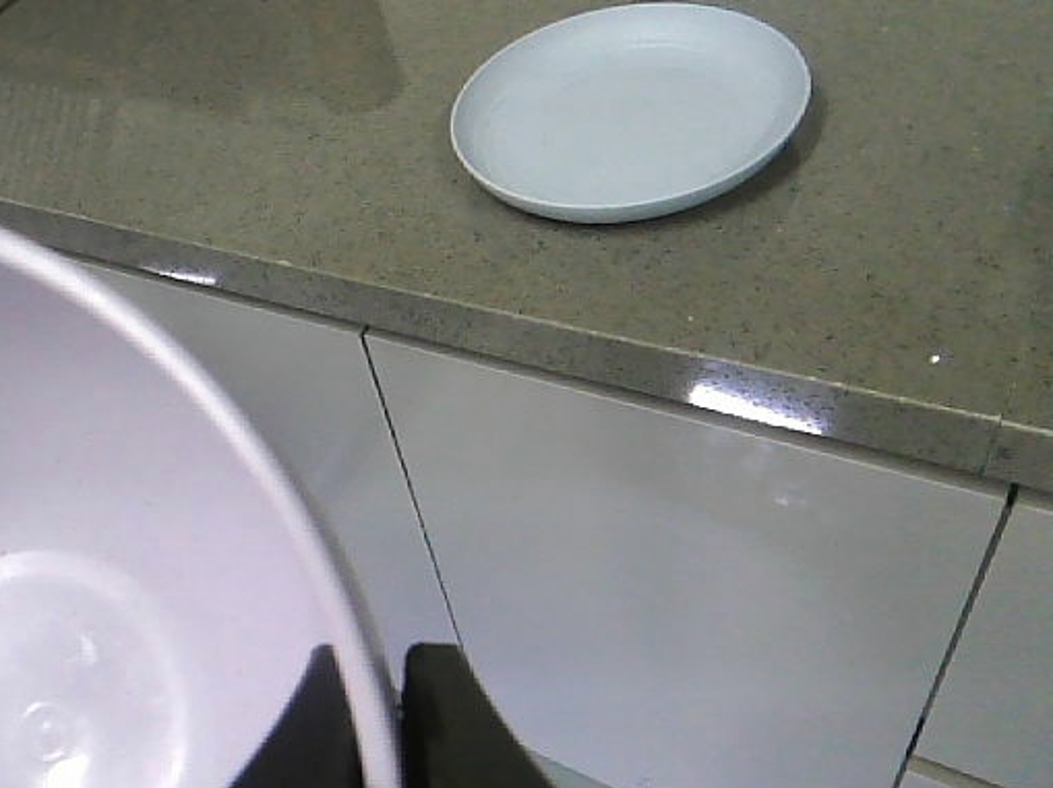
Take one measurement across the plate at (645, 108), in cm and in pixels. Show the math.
True size ≈ 22.4 cm
Opposite edges: (455, 147), (810, 76)
Size in pixels = √((810 − 455)² + (147 − 76)²) = 362 px
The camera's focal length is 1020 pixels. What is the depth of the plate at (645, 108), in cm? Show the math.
Distance from the camera = focal length × true size / size in pixels = 1020 × 22.4 / 362 = 63.1 cm
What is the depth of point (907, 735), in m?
0.753
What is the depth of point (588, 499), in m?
0.730
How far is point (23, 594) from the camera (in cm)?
16.3
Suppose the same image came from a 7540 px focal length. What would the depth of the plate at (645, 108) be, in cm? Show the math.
Distance from the camera = focal length × true size / size in pixels = 7540 × 22.4 / 362 = 466.6 cm
